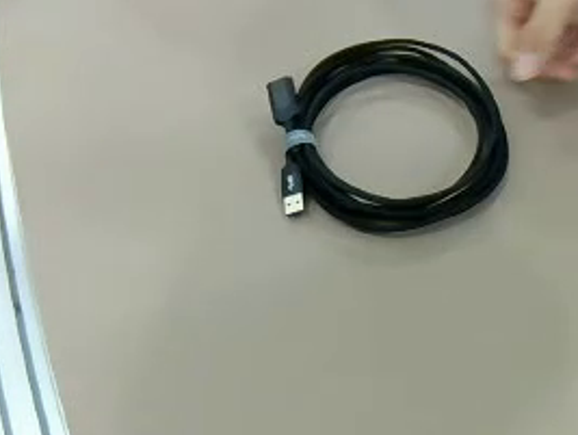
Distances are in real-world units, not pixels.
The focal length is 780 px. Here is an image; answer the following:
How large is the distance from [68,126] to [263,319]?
0.689 feet

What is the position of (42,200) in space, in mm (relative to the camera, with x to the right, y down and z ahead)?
(-165, -15, 505)

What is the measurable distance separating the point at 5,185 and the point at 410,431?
466 millimetres

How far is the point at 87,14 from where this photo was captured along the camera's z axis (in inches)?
23.98

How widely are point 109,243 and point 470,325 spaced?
0.228 metres

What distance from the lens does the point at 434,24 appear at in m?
0.587

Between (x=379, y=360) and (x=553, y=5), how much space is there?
0.861 ft

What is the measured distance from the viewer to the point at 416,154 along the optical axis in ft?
1.687

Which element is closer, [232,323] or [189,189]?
[232,323]

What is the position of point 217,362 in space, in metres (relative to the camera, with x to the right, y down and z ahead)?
(-0.041, 0.080, 0.435)

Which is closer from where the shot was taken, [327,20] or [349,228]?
[349,228]

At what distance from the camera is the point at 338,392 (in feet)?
1.384

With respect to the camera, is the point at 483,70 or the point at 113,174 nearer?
the point at 113,174

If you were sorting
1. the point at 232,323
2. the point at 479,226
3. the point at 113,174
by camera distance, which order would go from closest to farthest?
the point at 232,323 < the point at 479,226 < the point at 113,174

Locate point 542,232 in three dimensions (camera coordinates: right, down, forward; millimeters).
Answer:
(160, 8, 477)

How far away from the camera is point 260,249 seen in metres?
0.476

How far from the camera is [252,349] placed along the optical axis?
439 millimetres

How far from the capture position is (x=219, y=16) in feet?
1.963

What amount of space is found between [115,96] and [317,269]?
0.206 metres

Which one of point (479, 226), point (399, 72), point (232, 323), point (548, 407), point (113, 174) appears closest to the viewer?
point (548, 407)

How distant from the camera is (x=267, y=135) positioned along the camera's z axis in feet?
1.729

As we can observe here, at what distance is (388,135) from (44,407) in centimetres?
33.1

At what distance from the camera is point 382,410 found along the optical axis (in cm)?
41.5
